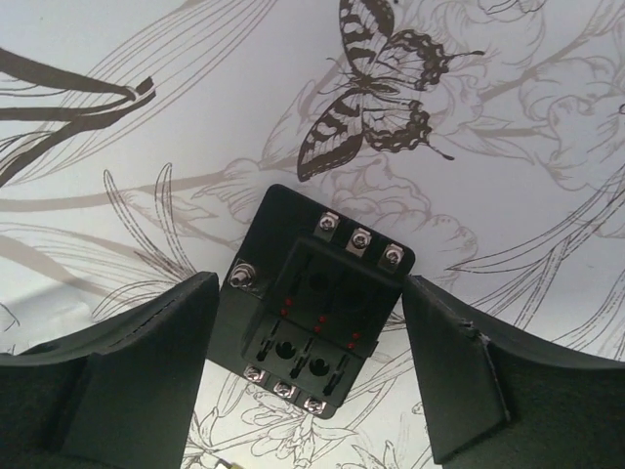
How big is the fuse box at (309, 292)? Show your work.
True size: about 8.2 cm
Endpoints: (263, 386), (346, 218)
Size in the image = sqrt((346 - 263)^2 + (386 - 218)^2) = 187 px
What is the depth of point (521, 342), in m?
0.084
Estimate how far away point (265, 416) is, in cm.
17.7
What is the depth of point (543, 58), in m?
0.158
